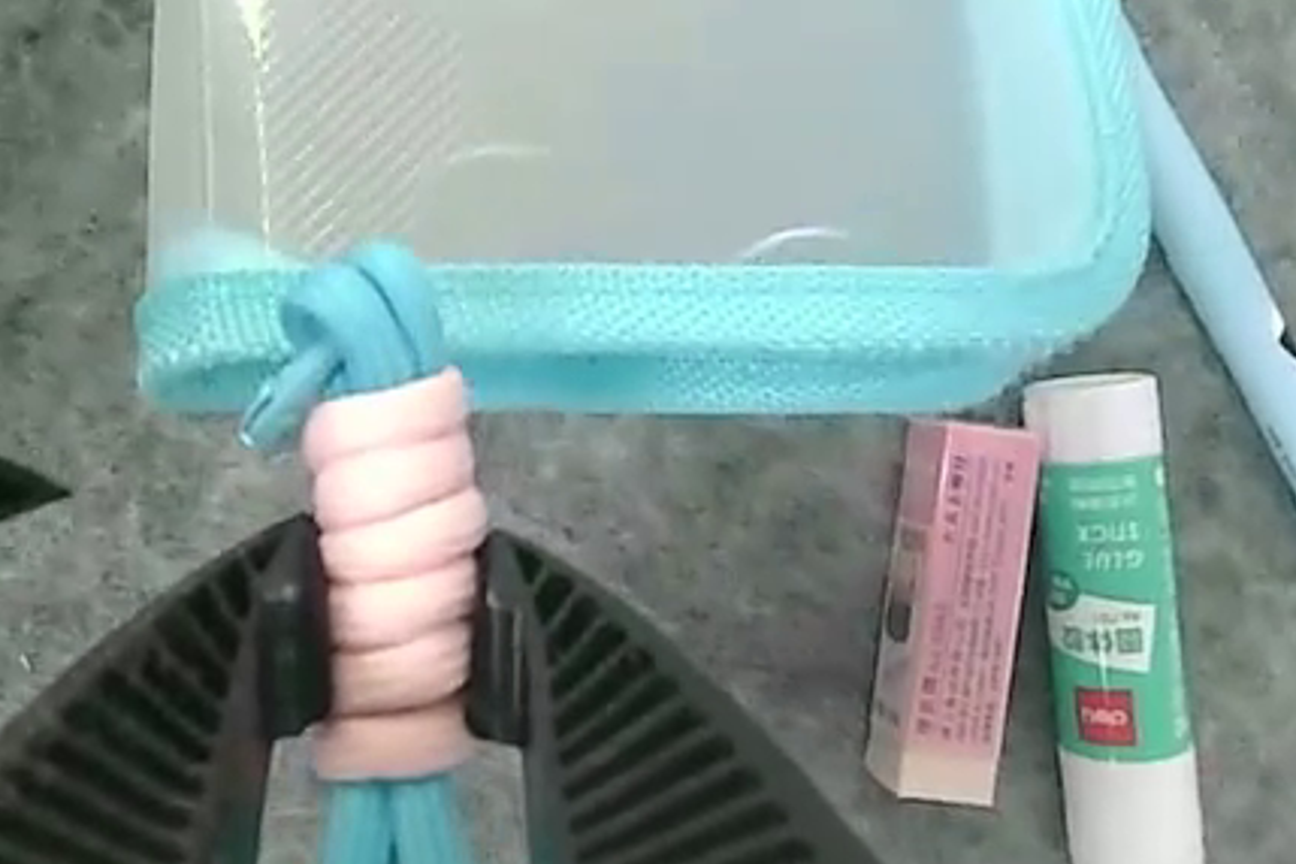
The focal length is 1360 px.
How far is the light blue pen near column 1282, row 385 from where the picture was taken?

0.223 m.

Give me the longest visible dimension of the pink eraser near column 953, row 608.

0.058 m.

